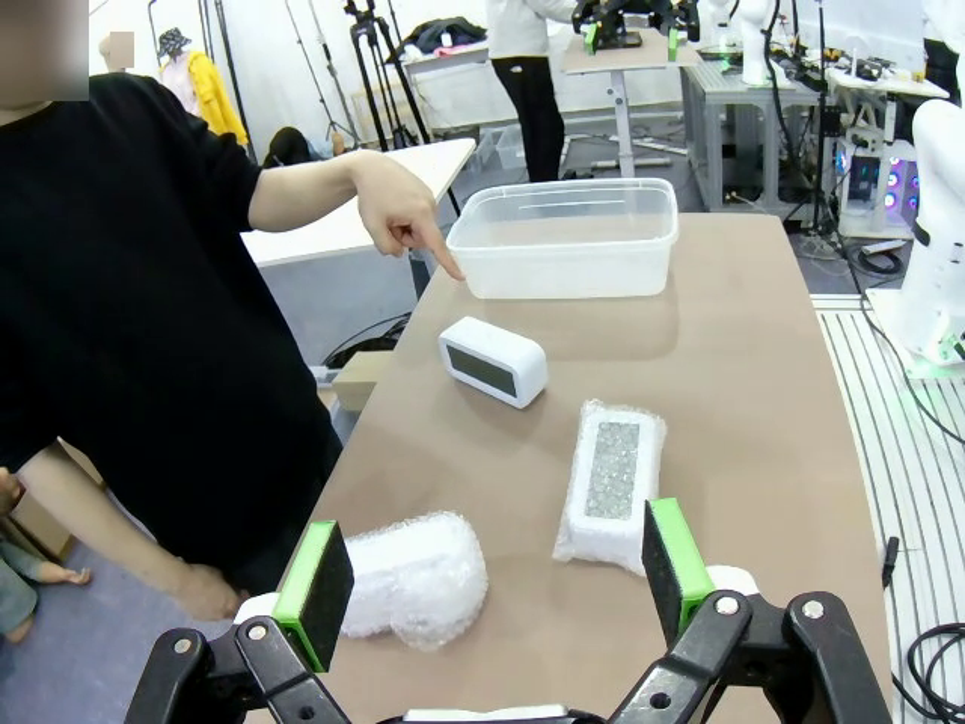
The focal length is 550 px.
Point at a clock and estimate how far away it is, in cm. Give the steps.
Position in the image: (501, 362)
Opposite edges: (440, 336), (546, 384)
Size in pixels = √((546 - 440)² + (384 - 336)²) = 116 px
True size ≈ 14.0 cm
Distance from the camera = focal length × true size / size in pixels = 550 × 14.0 / 116 = 66.4 cm
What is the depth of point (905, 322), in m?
0.708
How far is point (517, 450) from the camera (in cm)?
59.9
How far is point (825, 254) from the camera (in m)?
2.114
